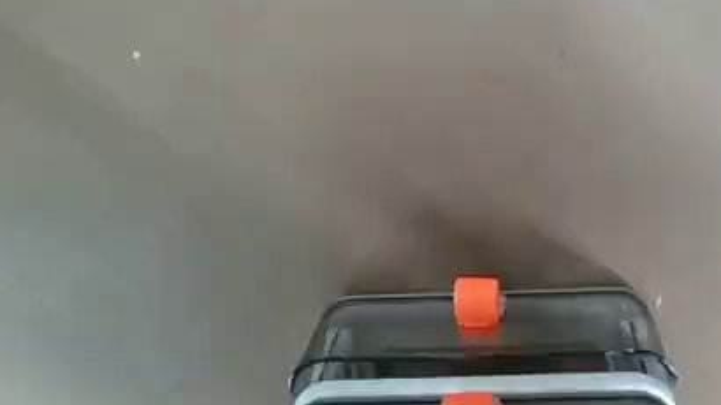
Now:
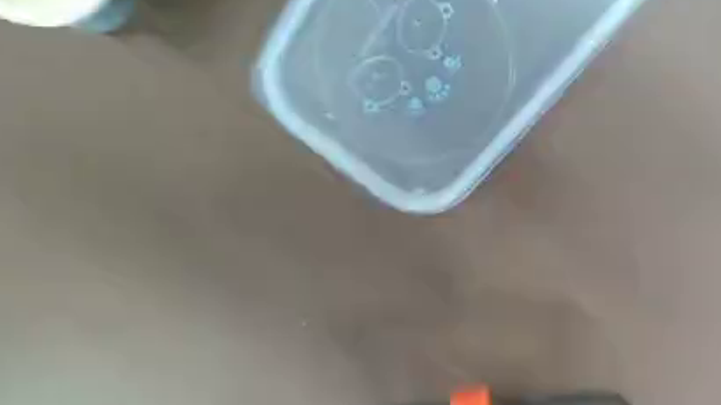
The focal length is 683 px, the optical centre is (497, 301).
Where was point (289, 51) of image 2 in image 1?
out of view
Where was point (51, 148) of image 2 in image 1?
out of view
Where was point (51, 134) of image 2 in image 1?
out of view
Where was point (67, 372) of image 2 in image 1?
out of view
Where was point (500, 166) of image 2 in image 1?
out of view
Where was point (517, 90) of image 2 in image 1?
out of view
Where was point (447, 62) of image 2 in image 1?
out of view
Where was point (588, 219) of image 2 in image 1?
out of view
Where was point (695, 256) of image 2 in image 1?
out of view
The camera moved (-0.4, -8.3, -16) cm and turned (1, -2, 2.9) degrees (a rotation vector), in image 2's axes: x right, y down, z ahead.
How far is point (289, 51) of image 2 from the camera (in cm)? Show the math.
Same point in image 1: out of view, so can't triangulate
Depth ≈ 30.5 cm
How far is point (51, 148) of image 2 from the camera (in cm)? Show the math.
Same point in image 1: out of view, so can't triangulate
Depth ≈ 33.3 cm
